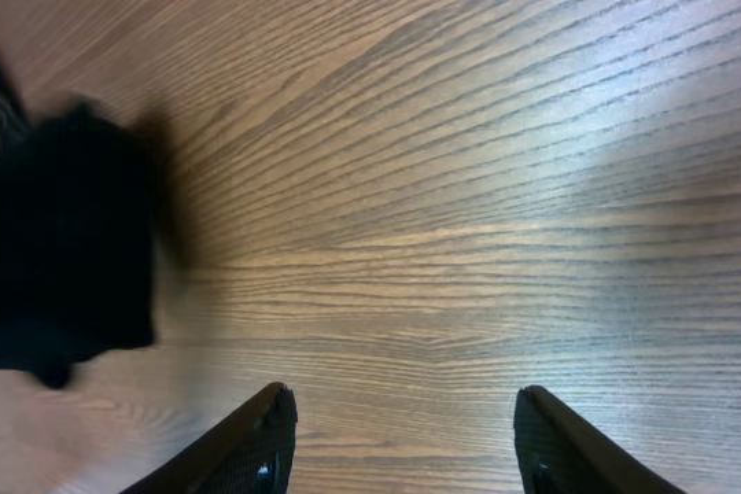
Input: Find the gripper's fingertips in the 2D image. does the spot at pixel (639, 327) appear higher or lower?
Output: In the 2D image, the spot at pixel (639, 327) appears higher than the gripper's fingertips.
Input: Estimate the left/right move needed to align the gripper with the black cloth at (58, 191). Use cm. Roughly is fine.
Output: 24 cm left, approximately.
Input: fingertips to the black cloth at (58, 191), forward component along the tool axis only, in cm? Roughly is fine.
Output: About 22 cm, forward only.
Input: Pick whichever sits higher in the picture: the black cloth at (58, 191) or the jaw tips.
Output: In the picture, the black cloth at (58, 191) appears higher than the jaw tips.
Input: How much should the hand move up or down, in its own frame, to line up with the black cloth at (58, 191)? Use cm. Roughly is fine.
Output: It's 2 cm down.
